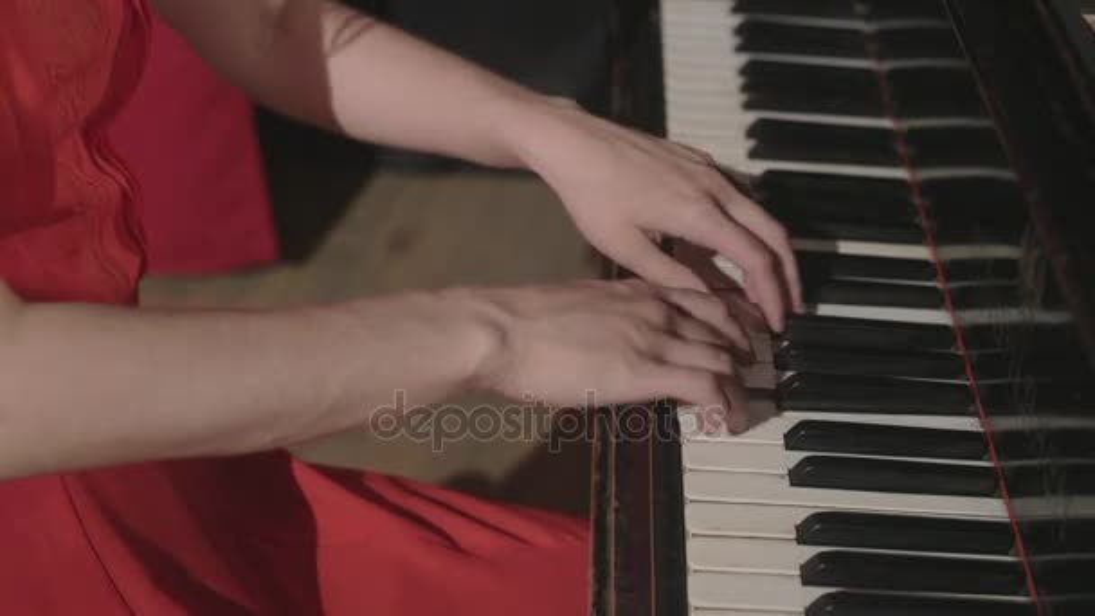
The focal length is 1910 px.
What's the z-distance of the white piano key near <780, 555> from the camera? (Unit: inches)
27.0 inches

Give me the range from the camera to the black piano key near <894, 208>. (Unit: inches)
31.7 inches

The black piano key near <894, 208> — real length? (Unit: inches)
4.4 inches

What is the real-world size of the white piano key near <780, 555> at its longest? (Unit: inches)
4.7 inches

